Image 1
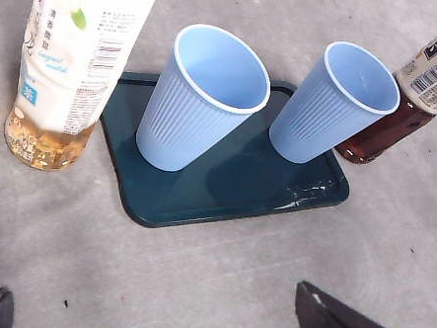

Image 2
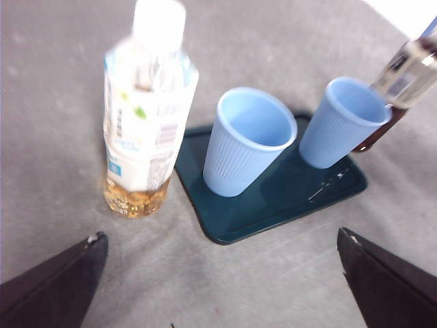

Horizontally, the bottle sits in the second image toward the left.
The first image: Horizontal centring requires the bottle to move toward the left.
